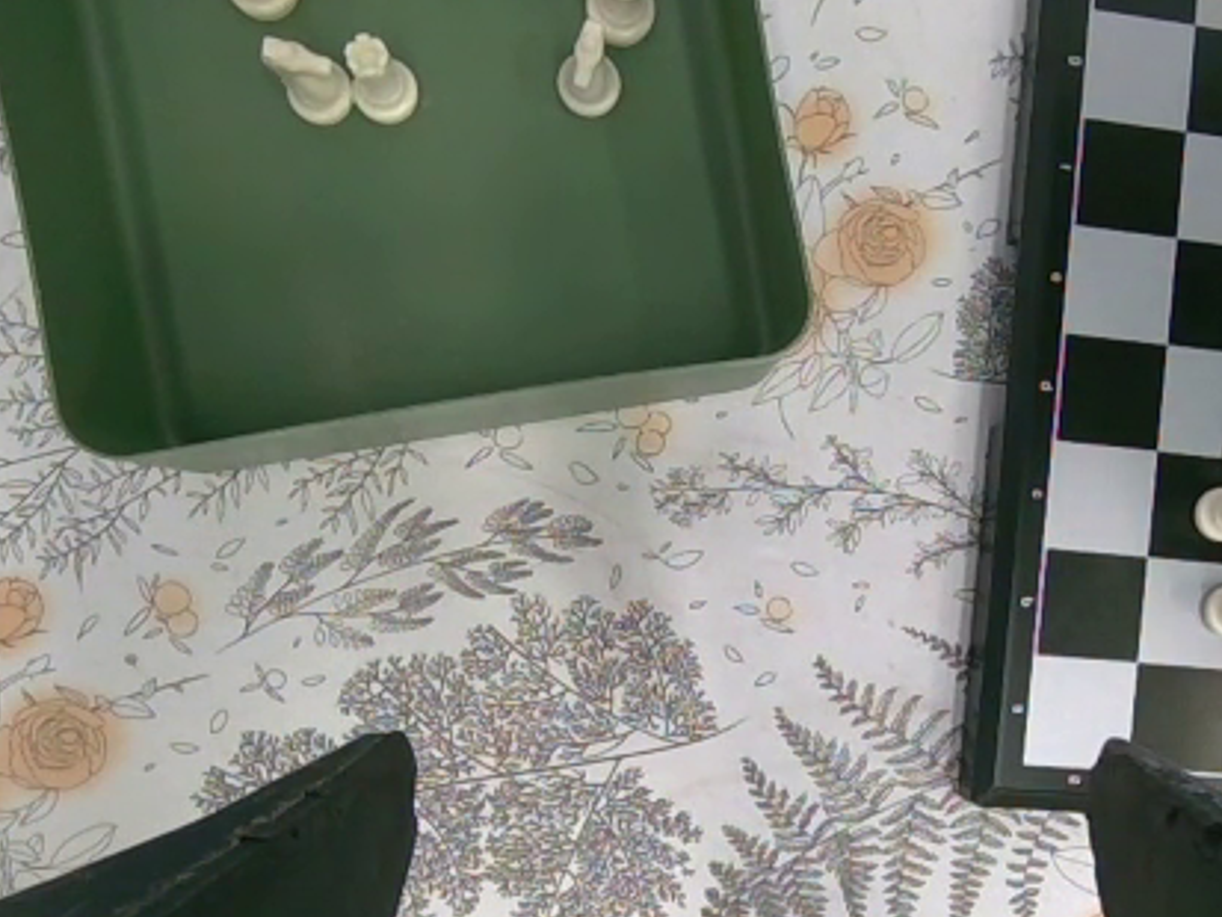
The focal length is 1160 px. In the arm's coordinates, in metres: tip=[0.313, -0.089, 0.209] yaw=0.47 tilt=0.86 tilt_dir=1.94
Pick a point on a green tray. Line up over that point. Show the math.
Green tray: pixel (400, 276)
Going straight down, the gripper lands at: (672, 670)
Offset right in the image ≈ -0.081 m
Offset up in the image ≈ 0.113 m
Image right, in the arm's axes = (cos(yaw), sin(yaw)) = (cos(0.47), sin(0.47)) = (0.892, 0.453)
Image up, in the arm's axes = (-sin(yaw), cos(yaw)) = (-0.453, 0.892)
Move = offset right × image right + offset up × image up = -0.081 × (0.892, 0.453) + 0.113 × (-0.453, 0.892) = (-0.123, 0.064) m
New position = tip + move = (0.313, -0.089) + (-0.123, 0.064) = (0.190, -0.025) m
Length of the move = √((-0.123)² + 0.064²) = 0.139 m
Lined up already (within 0.02 m)? 0.139 ≥ 0.02, so no
